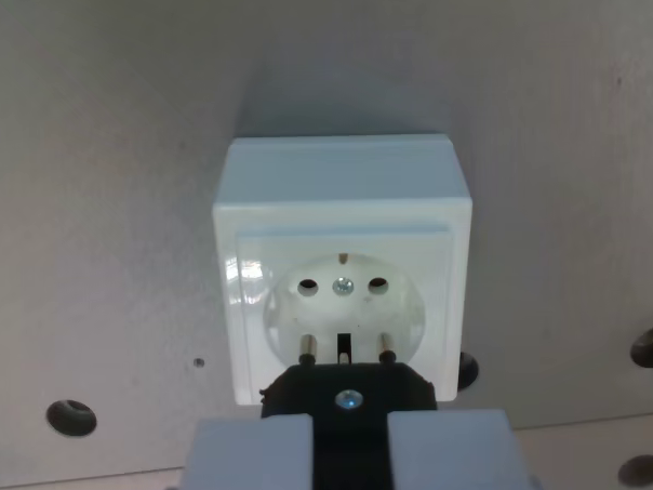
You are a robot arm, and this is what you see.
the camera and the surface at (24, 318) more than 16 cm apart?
yes

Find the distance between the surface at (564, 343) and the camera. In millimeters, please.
roughly 224 mm

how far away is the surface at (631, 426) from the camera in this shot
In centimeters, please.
roughly 24.3 cm

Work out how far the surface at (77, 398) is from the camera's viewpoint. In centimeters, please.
roughly 23.7 cm

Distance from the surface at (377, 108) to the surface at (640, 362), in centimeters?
roughly 13.1 cm

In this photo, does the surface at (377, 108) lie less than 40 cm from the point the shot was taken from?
yes

